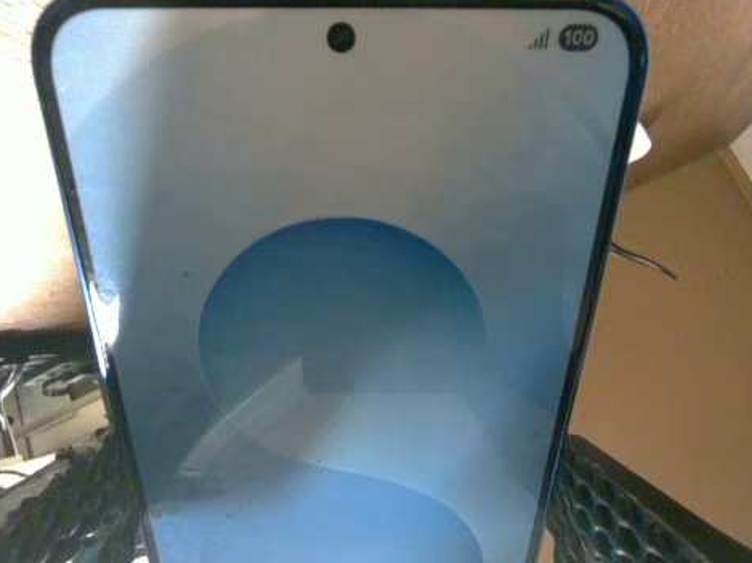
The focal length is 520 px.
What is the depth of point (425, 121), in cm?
6.5
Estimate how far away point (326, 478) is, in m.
0.089
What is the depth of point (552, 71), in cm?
6.3
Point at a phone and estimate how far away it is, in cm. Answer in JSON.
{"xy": [342, 151], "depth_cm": 6.6}
